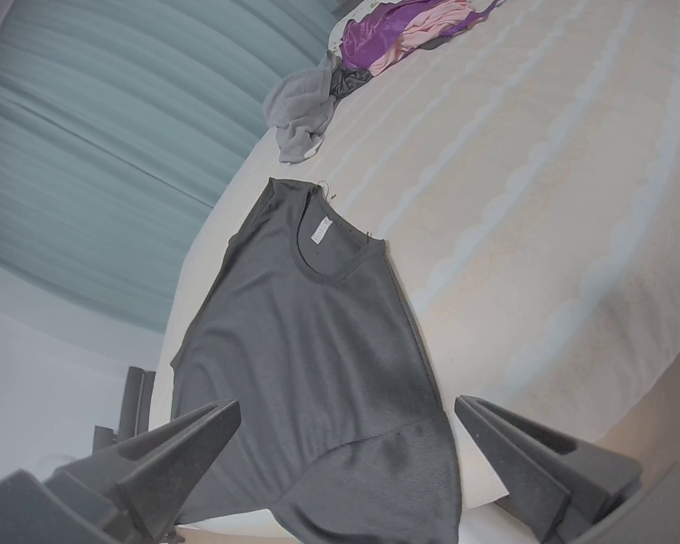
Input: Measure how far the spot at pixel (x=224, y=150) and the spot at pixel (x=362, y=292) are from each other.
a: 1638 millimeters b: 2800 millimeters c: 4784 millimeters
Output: a: 1638 millimeters
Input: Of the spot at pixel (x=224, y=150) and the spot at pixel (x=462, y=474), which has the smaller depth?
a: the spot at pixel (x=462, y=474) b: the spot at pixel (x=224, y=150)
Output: a: the spot at pixel (x=462, y=474)
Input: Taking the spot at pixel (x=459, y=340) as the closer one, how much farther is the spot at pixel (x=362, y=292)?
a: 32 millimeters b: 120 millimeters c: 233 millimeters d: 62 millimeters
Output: d: 62 millimeters
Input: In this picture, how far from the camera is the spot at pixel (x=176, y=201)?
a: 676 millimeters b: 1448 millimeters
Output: b: 1448 millimeters
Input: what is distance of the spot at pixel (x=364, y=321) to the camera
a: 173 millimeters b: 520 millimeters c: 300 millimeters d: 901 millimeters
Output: a: 173 millimeters
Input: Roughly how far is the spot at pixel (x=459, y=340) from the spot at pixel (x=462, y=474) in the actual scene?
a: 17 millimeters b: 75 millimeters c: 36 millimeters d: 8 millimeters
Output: b: 75 millimeters
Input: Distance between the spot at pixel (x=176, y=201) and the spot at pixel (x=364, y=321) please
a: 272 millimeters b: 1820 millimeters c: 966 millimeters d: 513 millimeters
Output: b: 1820 millimeters
